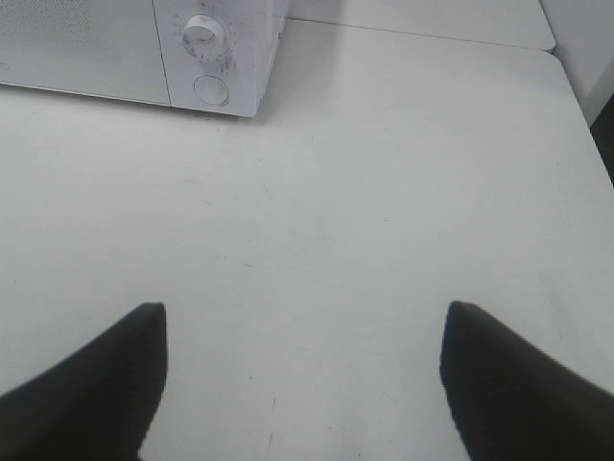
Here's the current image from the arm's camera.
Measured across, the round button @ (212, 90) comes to 3.4 centimetres.
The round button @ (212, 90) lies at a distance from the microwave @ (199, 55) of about 5.4 centimetres.
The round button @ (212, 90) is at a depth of 49.6 centimetres.
